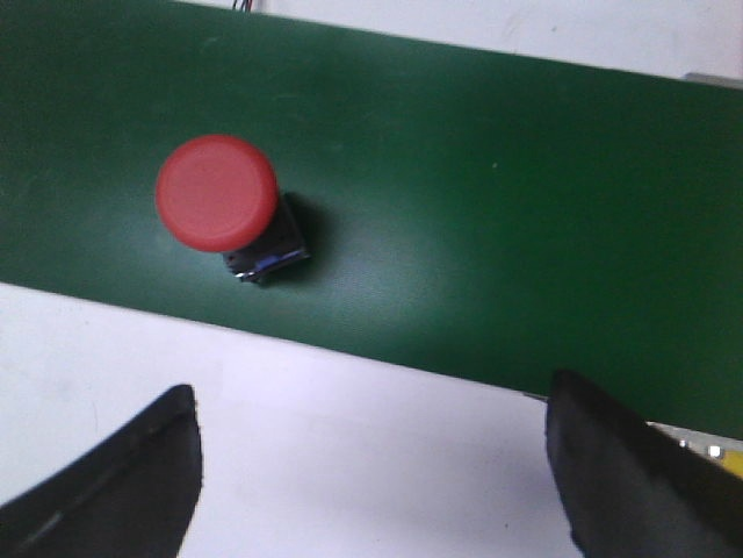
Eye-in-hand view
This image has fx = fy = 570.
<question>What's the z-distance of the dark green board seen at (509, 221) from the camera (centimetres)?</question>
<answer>Roughly 24.8 centimeters from the viewpoint.</answer>
